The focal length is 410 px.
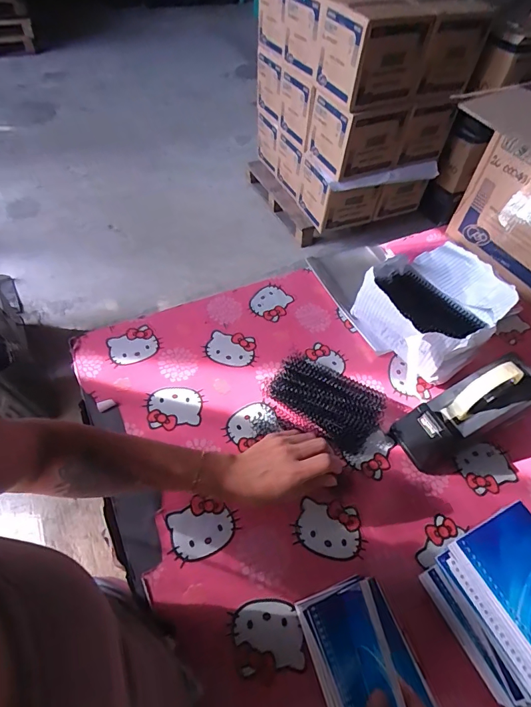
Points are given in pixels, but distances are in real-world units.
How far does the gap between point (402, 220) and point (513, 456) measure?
82.11 inches

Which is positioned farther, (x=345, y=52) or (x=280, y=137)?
(x=280, y=137)

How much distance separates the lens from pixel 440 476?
0.578 metres

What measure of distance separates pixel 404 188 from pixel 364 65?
76.4 cm

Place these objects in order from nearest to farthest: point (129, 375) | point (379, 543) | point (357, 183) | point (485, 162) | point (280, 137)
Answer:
point (379, 543)
point (129, 375)
point (485, 162)
point (357, 183)
point (280, 137)

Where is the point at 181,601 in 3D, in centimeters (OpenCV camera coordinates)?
(-9.7, 28.6, 46.9)

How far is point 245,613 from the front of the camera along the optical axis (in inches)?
18.33

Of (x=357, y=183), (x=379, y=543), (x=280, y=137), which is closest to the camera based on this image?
(x=379, y=543)

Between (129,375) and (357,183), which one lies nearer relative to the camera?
(129,375)

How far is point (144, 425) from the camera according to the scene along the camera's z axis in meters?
0.595

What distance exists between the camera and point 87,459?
0.414m

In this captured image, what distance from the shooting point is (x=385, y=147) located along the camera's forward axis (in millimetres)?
2016

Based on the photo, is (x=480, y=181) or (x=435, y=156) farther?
(x=435, y=156)

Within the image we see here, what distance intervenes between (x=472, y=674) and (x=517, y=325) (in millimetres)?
575

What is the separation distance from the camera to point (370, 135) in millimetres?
1927

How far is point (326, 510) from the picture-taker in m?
0.537

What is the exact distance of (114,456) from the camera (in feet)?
1.405

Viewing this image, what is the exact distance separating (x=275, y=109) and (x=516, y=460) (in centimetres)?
246.2

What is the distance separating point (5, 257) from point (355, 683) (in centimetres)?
241.0

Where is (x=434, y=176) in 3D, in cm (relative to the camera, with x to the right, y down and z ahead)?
(93.0, -97.7, 224.7)

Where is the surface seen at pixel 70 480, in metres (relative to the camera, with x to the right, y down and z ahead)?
(-0.202, 0.132, 0.422)

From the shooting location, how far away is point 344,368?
68.4 centimetres

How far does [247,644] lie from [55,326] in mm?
1813
